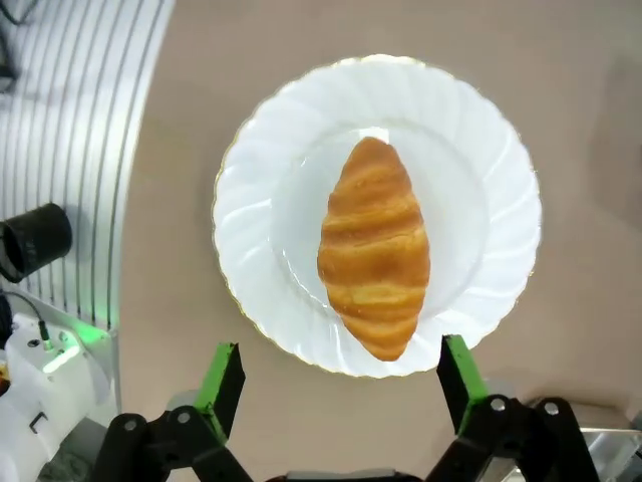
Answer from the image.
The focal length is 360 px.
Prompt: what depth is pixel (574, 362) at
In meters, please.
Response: 0.266 m

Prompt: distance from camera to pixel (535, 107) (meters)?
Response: 0.205 m

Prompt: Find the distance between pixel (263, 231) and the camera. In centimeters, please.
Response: 24.2 cm

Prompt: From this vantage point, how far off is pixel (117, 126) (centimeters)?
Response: 37.7 cm

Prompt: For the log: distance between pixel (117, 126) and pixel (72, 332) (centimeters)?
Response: 32.4 cm

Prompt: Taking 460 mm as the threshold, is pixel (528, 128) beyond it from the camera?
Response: no

